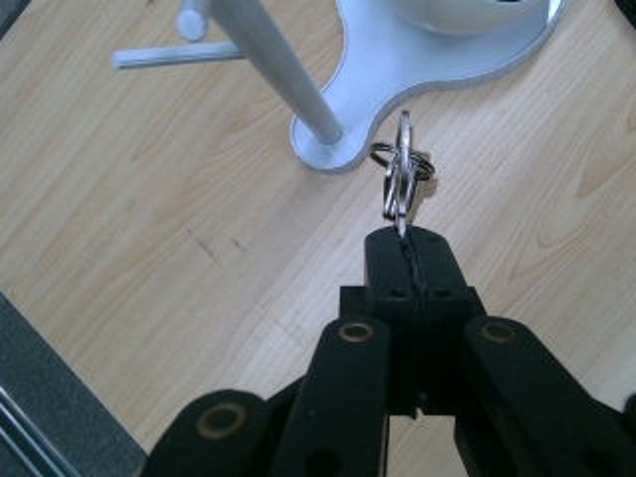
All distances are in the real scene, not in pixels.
Question: What is the Euclidean distance between the spot at (92, 452) and the spot at (191, 376)?
Answer: Roughly 0.944m.

Question: What is the Euclidean distance between the spot at (583, 50) and the spot at (223, 38)?
Answer: Roughly 0.274m.

Question: What is the Euclidean distance between the spot at (241, 207) and the spot at (470, 428)?
Answer: Roughly 0.287m.

Question: How much farther from the viewer is the spot at (92, 452) than the spot at (223, 38)?
Answer: Roughly 0.713m.

Question: Find the difference in distance from the camera, the spot at (84, 229) versus the spot at (583, 50).
Answer: Roughly 0.093m.

Question: Which object has the greater depth, the spot at (191, 376) or the spot at (470, 428)?
Answer: The spot at (191, 376).

Question: For this image, is the spot at (241, 207) less than 0.54m away from the camera?
Answer: Yes.

